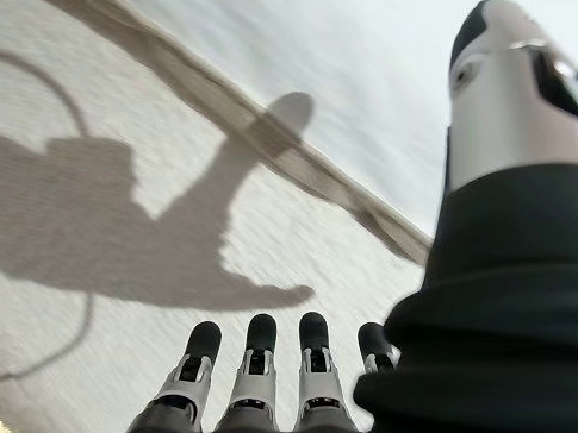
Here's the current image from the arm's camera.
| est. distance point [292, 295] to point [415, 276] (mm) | 68 |
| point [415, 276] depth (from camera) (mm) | 199 |
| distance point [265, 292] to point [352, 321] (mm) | 51 |
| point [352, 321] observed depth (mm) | 198 |
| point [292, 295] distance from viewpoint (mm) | 193 |
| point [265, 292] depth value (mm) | 192 |
